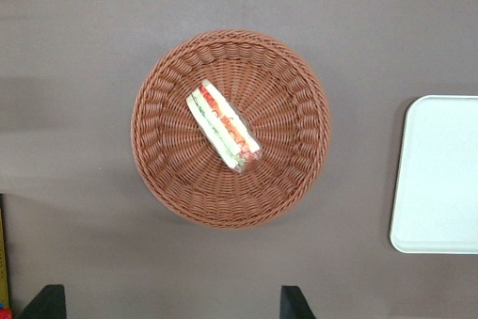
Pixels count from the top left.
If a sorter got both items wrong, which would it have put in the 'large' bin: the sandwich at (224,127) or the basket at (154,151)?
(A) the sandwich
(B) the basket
(A) the sandwich
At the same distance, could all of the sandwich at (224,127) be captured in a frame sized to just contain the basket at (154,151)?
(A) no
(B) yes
(B) yes
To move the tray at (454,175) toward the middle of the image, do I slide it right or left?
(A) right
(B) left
(B) left
